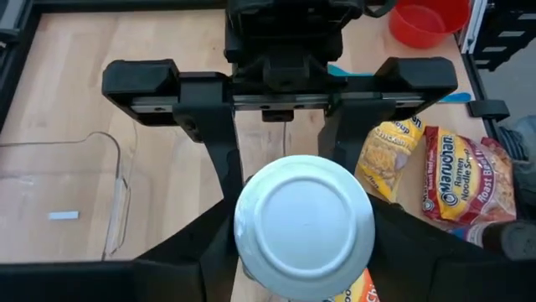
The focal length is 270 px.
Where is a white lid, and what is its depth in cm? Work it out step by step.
Position in the image: (303, 220)
Endpoints: (234, 228), (374, 228)
Size in pixels = 374 - 234 = 140 px
Real size ~ 4.4 cm
Distance = focal length * real size / size in pixels = 270 * 4.4 / 140 = 8.5 cm
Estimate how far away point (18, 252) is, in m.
0.338
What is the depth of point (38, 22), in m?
0.462
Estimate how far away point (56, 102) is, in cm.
41.3
